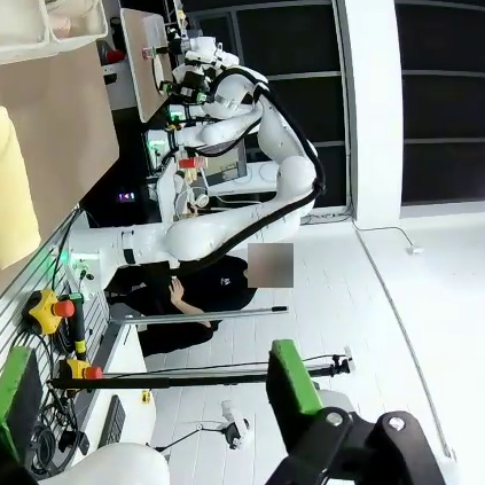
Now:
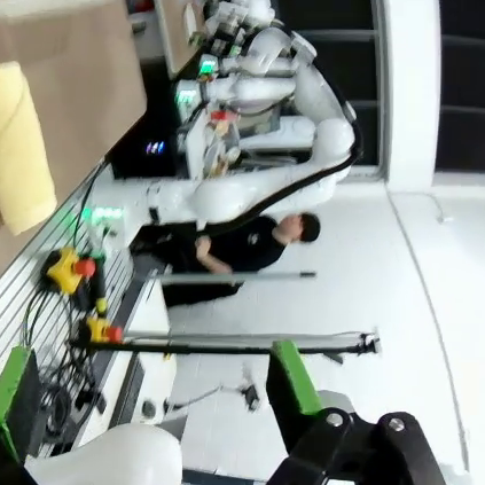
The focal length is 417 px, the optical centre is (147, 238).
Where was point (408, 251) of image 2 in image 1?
[380, 284]
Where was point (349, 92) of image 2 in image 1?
[313, 133]
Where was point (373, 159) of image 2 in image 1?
[341, 199]
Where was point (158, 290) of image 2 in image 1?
[135, 333]
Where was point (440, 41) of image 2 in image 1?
[401, 77]
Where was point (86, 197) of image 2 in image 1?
[63, 242]
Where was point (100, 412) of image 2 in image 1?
[83, 453]
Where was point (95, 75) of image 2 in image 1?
[72, 121]
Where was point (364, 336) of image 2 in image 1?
[336, 357]
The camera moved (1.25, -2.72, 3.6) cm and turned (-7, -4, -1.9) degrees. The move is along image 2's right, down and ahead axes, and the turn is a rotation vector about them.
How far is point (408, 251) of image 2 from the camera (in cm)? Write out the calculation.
Same point in image 1: (380, 284)
Lens distortion: too large to triangulate
Depth by eye ≈ 320.7 cm
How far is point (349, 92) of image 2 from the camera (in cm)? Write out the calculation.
Same point in image 1: (313, 133)
Lens distortion: too large to triangulate
Depth by eye ≈ 400.0 cm
